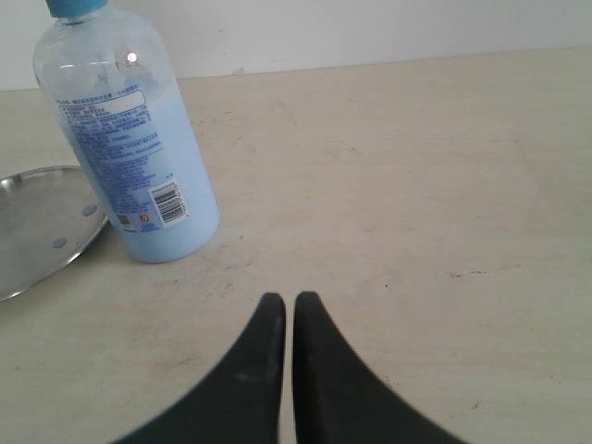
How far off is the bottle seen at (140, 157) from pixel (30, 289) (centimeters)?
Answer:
16.6 centimeters
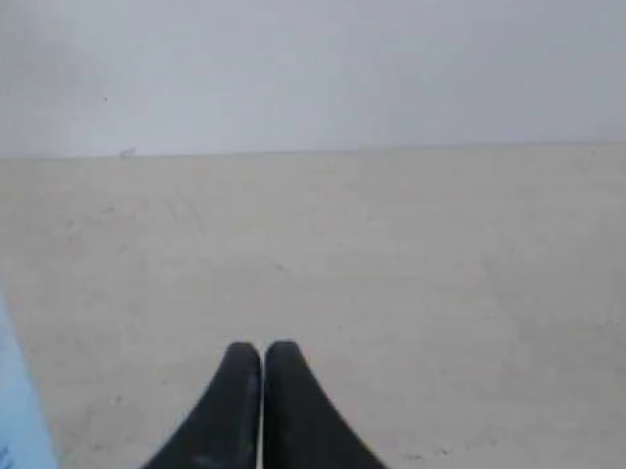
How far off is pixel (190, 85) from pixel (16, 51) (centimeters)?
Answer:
18.2 centimeters
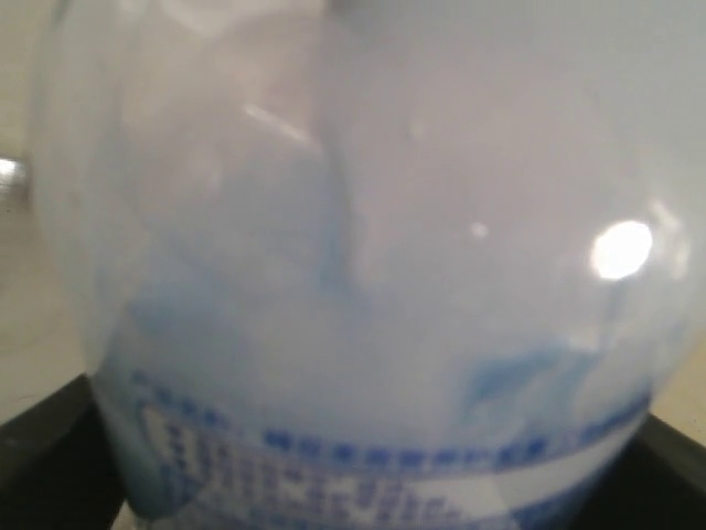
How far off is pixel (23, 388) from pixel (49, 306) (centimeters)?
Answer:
3.9 centimeters
